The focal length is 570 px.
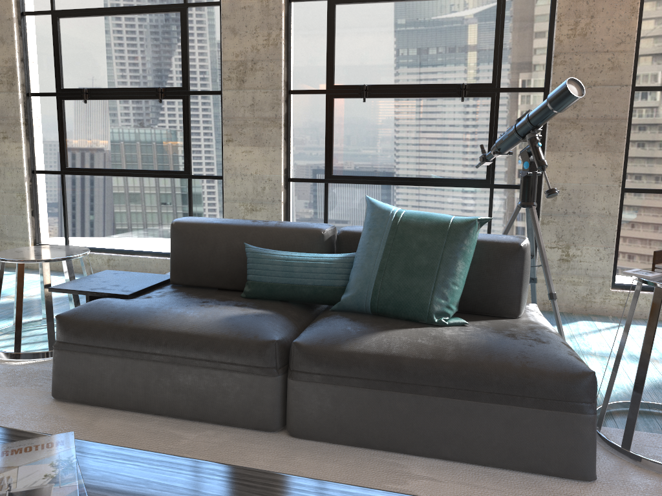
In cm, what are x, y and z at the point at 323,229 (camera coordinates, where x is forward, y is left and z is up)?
(257, 3, 8)

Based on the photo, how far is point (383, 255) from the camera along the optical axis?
7.31 feet

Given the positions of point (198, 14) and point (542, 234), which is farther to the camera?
point (198, 14)

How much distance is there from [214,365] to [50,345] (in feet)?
3.81

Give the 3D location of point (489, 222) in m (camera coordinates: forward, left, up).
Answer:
(3.88, -1.07, 0.17)

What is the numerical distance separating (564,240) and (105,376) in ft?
9.40

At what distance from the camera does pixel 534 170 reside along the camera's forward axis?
3117 millimetres

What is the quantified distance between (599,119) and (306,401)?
8.82 ft

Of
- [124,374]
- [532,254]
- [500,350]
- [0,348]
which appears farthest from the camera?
[532,254]

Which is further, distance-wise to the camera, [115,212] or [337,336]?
[115,212]

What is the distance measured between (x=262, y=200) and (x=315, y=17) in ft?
4.37

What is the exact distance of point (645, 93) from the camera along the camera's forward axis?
3527 millimetres

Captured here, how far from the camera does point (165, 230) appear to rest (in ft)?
14.9

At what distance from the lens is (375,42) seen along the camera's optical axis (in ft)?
12.8

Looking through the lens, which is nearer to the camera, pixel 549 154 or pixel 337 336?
pixel 337 336

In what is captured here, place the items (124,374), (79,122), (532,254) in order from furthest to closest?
(79,122) → (532,254) → (124,374)

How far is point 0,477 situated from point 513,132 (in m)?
2.83

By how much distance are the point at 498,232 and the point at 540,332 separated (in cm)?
187

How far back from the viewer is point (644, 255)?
12.1 feet

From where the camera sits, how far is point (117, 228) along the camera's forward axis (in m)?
4.65

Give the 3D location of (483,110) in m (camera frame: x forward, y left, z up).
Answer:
(3.79, -1.01, 0.91)

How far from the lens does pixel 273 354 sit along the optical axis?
206 cm

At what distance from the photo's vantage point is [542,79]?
12.0 ft
